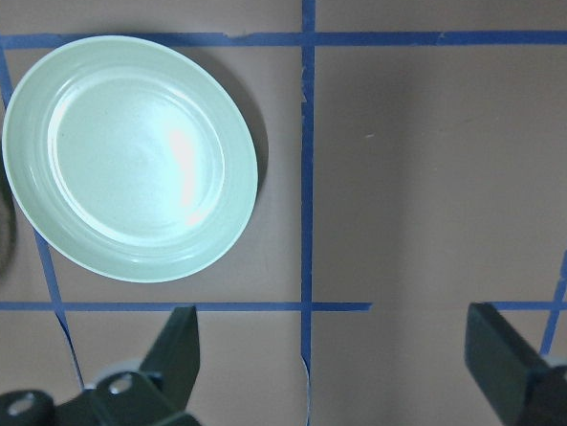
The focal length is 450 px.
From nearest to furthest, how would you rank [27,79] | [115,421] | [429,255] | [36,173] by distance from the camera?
[115,421] < [27,79] < [36,173] < [429,255]

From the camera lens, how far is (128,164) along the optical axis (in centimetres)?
36.9

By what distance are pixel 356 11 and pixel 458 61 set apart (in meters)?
0.087

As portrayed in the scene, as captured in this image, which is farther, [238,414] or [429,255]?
[238,414]

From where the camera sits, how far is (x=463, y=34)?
326 mm

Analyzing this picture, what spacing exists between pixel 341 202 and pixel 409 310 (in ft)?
0.427

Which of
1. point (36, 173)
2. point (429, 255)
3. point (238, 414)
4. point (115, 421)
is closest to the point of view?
point (115, 421)

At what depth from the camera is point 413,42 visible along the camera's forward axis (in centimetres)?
32.9

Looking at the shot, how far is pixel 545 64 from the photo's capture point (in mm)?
331

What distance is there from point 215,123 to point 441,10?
0.187 metres

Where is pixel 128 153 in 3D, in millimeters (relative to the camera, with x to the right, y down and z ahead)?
(-125, -48, 366)

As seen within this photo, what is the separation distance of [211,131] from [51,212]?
152 millimetres

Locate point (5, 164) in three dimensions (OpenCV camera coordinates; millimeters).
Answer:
(-215, -38, 351)

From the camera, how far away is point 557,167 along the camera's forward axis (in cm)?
36.2

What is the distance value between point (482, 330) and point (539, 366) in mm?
24

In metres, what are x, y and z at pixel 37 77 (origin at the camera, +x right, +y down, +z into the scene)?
(-0.179, -0.099, 0.329)

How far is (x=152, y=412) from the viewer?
0.289ft

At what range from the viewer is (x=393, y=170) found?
368mm

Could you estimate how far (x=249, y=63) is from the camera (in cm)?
34.0

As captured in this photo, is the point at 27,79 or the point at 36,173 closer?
the point at 27,79

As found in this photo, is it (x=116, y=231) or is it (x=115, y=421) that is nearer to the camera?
(x=115, y=421)

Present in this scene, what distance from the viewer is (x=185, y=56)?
339 mm

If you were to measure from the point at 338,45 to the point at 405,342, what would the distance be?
285 mm
